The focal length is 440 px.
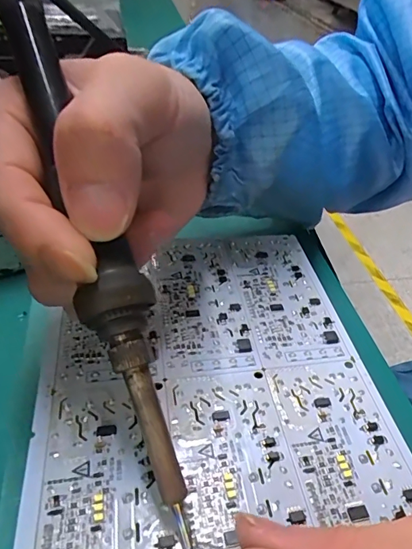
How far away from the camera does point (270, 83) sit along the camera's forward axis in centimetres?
18.9

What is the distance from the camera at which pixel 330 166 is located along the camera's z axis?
0.282 m

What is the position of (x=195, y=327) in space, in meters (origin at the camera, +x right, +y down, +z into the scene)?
(-0.004, 0.025, 0.206)

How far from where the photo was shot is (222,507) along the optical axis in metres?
0.138

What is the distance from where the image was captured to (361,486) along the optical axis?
144 mm

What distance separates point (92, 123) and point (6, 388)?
0.139 meters

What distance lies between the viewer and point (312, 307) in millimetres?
220

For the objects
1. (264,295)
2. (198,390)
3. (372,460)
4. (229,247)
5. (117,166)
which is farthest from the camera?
(229,247)

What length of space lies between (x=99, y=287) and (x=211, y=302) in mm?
97

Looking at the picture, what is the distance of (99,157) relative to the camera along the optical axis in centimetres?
12.6

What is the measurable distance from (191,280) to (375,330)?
1153 mm

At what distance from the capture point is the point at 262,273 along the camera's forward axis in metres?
0.243

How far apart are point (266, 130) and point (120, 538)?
0.168 metres

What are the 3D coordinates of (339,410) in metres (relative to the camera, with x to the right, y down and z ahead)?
(0.054, 0.055, 0.170)

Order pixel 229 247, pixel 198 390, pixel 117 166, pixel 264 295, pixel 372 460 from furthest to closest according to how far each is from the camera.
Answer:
pixel 229 247
pixel 264 295
pixel 198 390
pixel 372 460
pixel 117 166

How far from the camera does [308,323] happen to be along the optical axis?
21.2 centimetres

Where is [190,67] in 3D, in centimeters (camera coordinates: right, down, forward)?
(-0.5, -8.2, 19.0)

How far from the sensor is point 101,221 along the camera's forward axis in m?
0.131

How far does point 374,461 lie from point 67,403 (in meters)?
0.118

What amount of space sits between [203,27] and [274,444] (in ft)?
0.547

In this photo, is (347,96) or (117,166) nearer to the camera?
(117,166)

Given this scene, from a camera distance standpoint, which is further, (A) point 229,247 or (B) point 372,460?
(A) point 229,247

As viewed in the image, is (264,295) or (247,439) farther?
(264,295)
